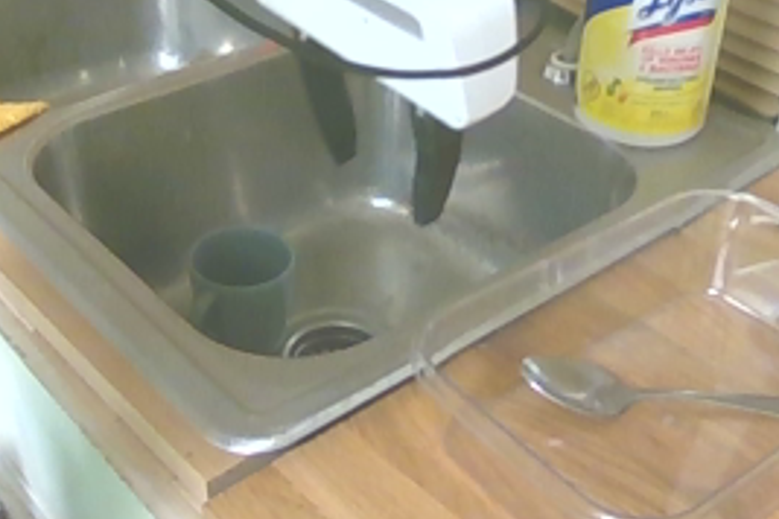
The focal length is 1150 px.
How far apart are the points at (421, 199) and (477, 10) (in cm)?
14.0
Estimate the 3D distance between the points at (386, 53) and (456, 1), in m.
0.070
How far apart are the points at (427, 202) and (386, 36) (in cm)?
10.8
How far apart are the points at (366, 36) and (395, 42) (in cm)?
2.7
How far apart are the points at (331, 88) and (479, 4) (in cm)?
16.9
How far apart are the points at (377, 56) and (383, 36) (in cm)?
1.6
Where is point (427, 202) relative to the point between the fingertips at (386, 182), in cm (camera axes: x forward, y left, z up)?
-4.6, -2.3, -1.5
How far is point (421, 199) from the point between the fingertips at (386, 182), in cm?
5.4
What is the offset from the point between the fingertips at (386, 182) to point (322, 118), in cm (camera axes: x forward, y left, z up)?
0.7, 3.9, 4.0
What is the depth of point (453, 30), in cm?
53.5
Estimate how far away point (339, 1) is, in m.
0.610
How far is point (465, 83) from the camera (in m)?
0.552
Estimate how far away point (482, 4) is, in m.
0.540
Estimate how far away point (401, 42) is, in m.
0.578
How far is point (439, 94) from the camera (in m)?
0.571
